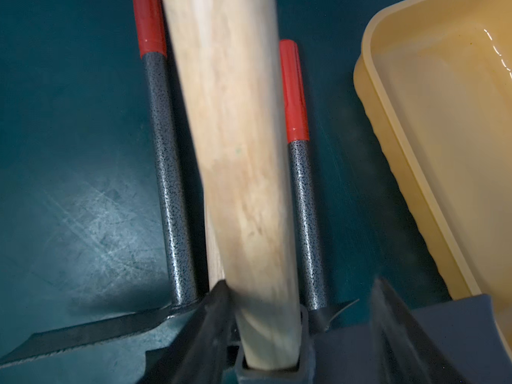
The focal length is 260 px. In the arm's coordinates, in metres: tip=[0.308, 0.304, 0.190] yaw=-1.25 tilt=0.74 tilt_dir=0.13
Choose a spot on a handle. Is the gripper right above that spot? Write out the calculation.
Handle: at (231, 116)
Where the gripper would land: (295, 305)
Gap right in the picture ≈ -0.024 m
Gap up in the picture ≈ 0.049 m
Picture right, in the arm's axes = (cos(yaw), sin(yaw)) = (cos(-1.25), sin(-1.25)) = (0.315, -0.949)
Picture up, in the arm's axes = (-sin(yaw), cos(yaw)) = (0.949, 0.315)
Move = gap right × picture right + gap up × picture up = -0.024 × (0.315, -0.949) + 0.049 × (0.949, 0.315) = (0.039, 0.038) m
Goal = tip + move = (0.308, 0.304) + (0.039, 0.038) = (0.347, 0.342) m
Distance to move = √(0.039² + 0.038²) = 0.054 m
Lined up (within 0.02 m)? 0.054 ≥ 0.02, so no
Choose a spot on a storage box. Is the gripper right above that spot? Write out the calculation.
Storage box: at (503, 174)
Where the gripper would land: (295, 305)
Gap right in the picture ≈ 0.288 m
Gap up in the picture ≈ 0.090 m
Picture right, in the arm's axes = (cos(yaw), sin(yaw)) = (cos(-1.25), sin(-1.25)) = (0.315, -0.949)
Picture up, in the arm's axes = (-sin(yaw), cos(yaw)) = (0.949, 0.315)
Move = gap right × picture right + gap up × picture up = 0.288 × (0.315, -0.949) + 0.090 × (0.949, 0.315) = (0.176, -0.245) m
Goal = tip + move = (0.308, 0.304) + (0.176, -0.245) = (0.484, 0.059) m
Distance to move = √(0.176² + (-0.245)²) = 0.302 m
Lined up (within 0.02 m)? 0.302 ≥ 0.02, so no
